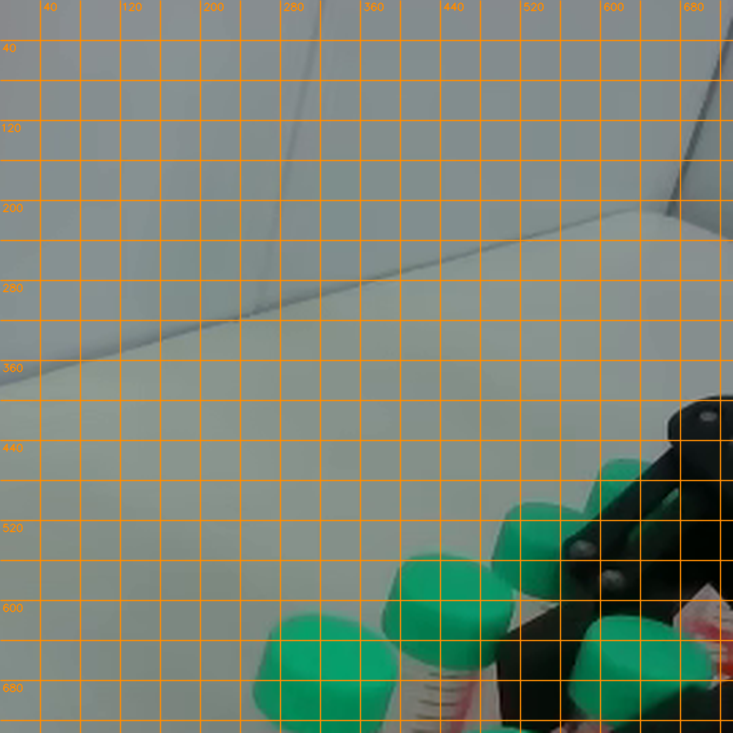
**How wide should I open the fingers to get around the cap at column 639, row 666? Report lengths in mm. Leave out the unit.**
20

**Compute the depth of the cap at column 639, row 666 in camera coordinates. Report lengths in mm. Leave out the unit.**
255

